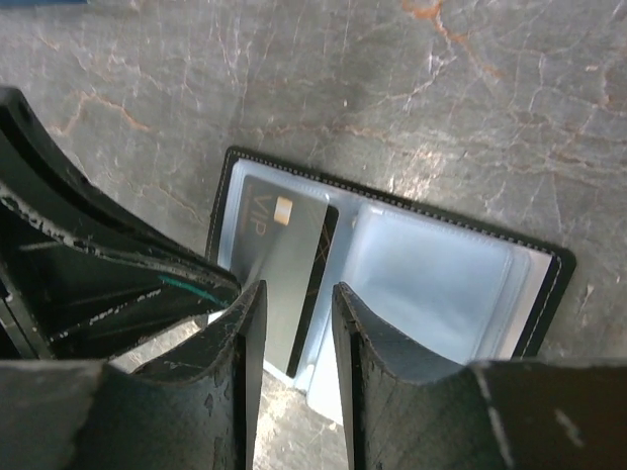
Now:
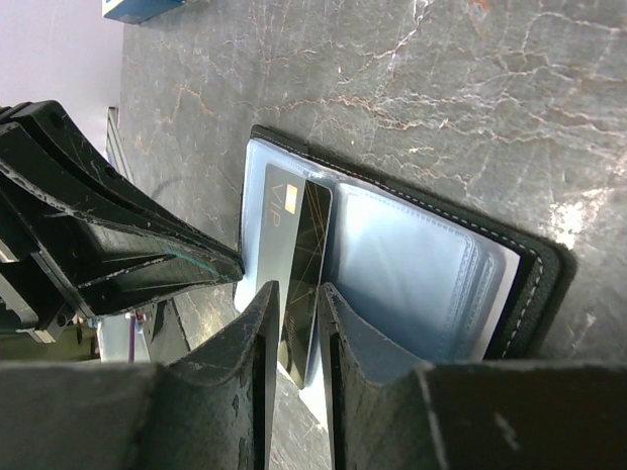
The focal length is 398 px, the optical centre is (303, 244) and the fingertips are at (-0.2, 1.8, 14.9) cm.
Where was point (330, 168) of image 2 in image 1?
[339, 188]
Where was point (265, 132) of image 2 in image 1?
[252, 154]
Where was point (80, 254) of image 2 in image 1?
[53, 296]
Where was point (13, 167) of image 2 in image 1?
[5, 181]
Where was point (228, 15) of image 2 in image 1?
[173, 30]
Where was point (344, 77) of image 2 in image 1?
[351, 110]
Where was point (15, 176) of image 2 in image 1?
[7, 194]
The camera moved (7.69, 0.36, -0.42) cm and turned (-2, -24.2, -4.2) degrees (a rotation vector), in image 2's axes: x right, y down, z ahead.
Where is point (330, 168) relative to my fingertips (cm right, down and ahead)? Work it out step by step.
Same point in image 1: (339, 188)
Lens distortion: small
Corrected for the turn = (339, 188) rotated by (2, 24.2, 4.2) degrees = (533, 174)
Shift in x = 533 - 330 = 203 px
Pixels from centre = 533 - 303 = 230 px
Depth = (focal length * move right - pixels from centre * move ahead) / shift = (398 * 7.69 - 230 * (-0.42)) / 203 = (3060.62 - (-96.6)) / 203 = 3157.22 / 203 = 15.6 cm
Right of the camera = (x - centre x) * depth / focal length = (330 - 303) * 15.6 / 398 = 1.1 cm
Down from the camera = (y - centre y) * depth / focal length = (168 - 244) * 15.6 / 398 = -3.0 cm
From the fingertips = (right, down, depth) - fingertips = (1.1, -3.0, 15.6) - (-0.2, 1.8, 14.9) = (1.3, -4.8, 0.7) cm
Between the fingers? no
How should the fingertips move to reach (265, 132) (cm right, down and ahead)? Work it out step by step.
Same point in image 1: (252, 154)
Lens distortion: small
Corrected for the turn = (252, 154) rotated by (2, 24.2, 4.2) degrees = (432, 138)
Shift in x = 432 - 265 = 167 px
Pixels from centre = 432 - 303 = 129 px
Depth = (focal length * move right - pixels from centre * move ahead) / shift = (398 * 7.69 - 129 * (-0.42)) / 167 = (3060.62 - (-54.18)) / 167 = 3114.8 / 167 = 18.7 cm
Right of the camera = (x - centre x) * depth / focal length = (265 - 303) * 18.7 / 398 = -1.8 cm
Down from the camera = (y - centre y) * depth / focal length = (132 - 244) * 18.7 / 398 = -5.3 cm
From the fingertips = (right, down, depth) - fingertips = (-1.8, -5.3, 18.7) - (-0.2, 1.8, 14.9) = (-1.6, -7.1, 3.8) cm
Between the fingers? no
